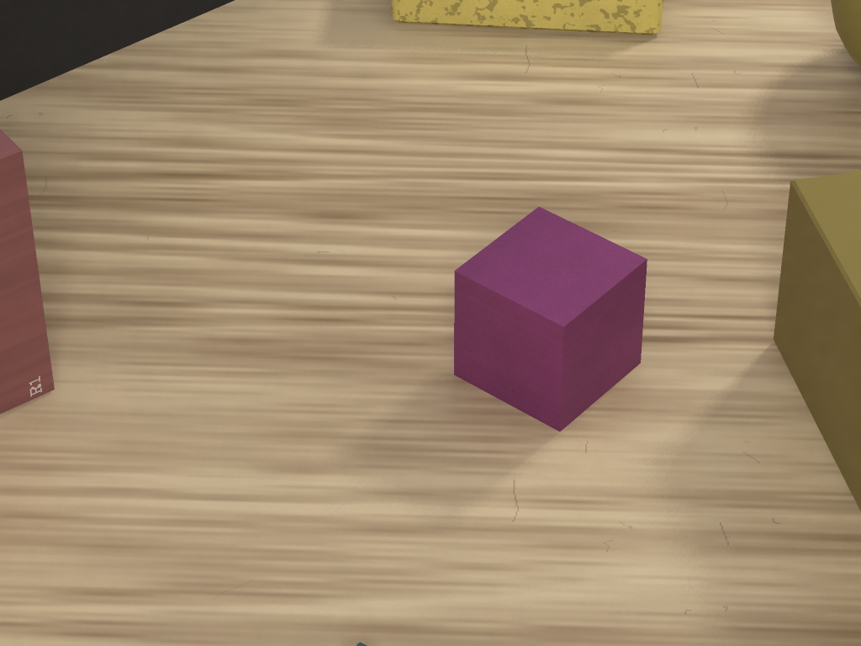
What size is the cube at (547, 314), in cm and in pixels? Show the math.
True size ≈ 5.0 cm
Edge pixels: (502, 400), (592, 232)
Apparent size = √((592 - 502)² + (400 - 232)²) = 191 px
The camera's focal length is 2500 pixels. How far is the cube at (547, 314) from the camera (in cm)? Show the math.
Depth = focal length × true size / apparent size = 2500 × 5.0 / 191 = 65.4 cm
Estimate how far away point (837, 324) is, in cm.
62.4
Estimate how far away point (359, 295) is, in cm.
69.5
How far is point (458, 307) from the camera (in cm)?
65.3
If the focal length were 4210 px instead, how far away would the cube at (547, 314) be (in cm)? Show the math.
Depth = focal length × true size / apparent size = 4210 × 5.0 / 191 = 110.2 cm
